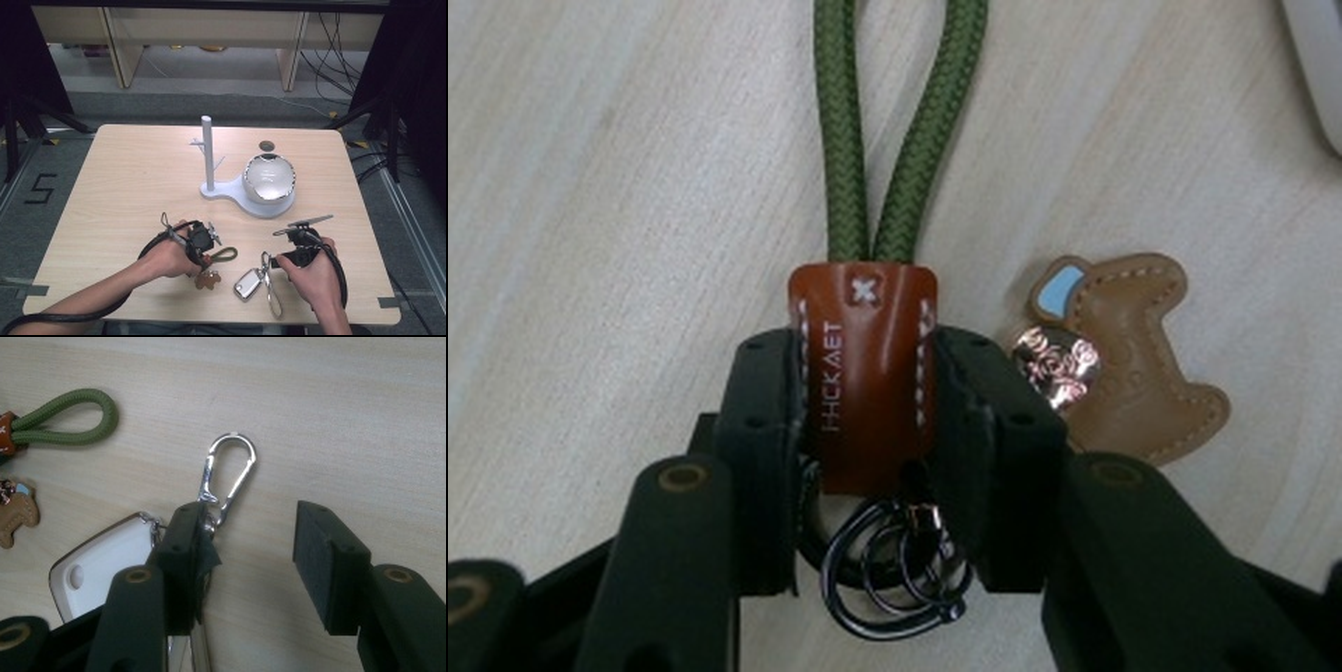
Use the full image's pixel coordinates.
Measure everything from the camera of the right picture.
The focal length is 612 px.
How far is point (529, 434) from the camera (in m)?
0.12
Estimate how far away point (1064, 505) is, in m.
0.07
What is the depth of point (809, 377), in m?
0.09
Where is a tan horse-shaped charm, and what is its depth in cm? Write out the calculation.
Location: (1124, 363)
Edges: (1097, 263), (1164, 463)
Apparent size = √((1164 - 1097)² + (463 - 263)²) = 211 px
Actual size ≈ 3.8 cm
Depth = focal length · actual size / apparent size = 612 · 3.8 / 211 = 11.0 cm
